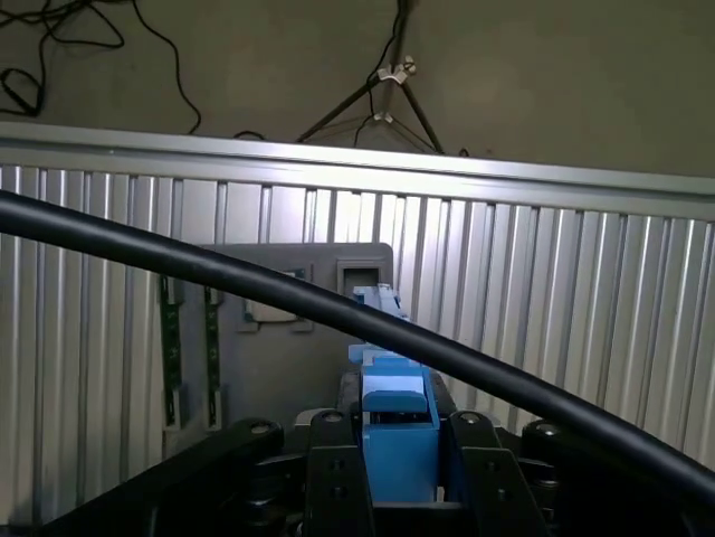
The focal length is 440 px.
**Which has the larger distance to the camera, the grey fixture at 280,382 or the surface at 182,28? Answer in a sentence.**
Comparing the surface at 182,28 and the grey fixture at 280,382, the more distant object is the surface at 182,28.

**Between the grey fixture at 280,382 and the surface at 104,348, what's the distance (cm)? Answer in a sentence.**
A straight line from the grey fixture at 280,382 to the surface at 104,348 would be 16.4 centimetres long.

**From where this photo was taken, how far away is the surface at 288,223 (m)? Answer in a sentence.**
Relative to the camera, the surface at 288,223 sits at a depth of 0.387 metres.

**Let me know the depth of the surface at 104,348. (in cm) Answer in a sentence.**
The surface at 104,348 has a depth from the camera of 39.5 centimetres.

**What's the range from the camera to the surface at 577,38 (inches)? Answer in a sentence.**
The depth of the surface at 577,38 is 49.5 inches.

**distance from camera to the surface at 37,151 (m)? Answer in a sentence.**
The z-distance from the camera to the surface at 37,151 is 0.381 metres.

